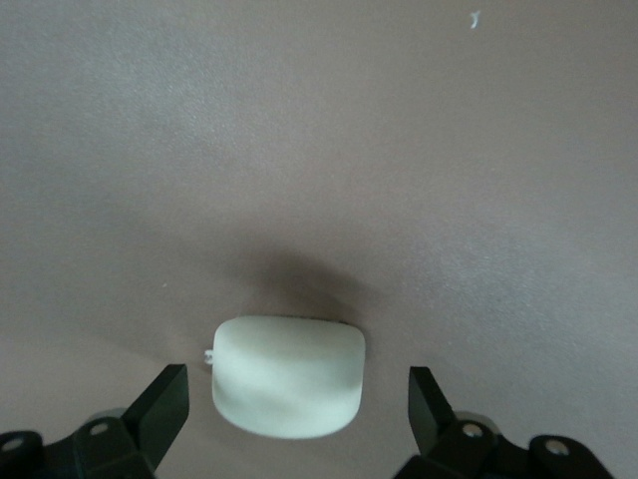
Of the bun near (288,376) and the surface at (576,271), the more distant from the viewpoint is the surface at (576,271).
The direct distance between the surface at (283,73) and the bun near (288,376) works out to 118 mm.
The surface at (303,420) has a depth from the camera of 145 mm.
Measured from the camera, the surface at (280,344) is 151 mm away.
The estimated depth of the surface at (574,262) from the camera is 172 mm.
Measured point to point, the surface at (574,262) and the surface at (576,271) are 4 mm apart.
The surface at (280,344) lies at a distance from the surface at (485,29) of about 150 mm.
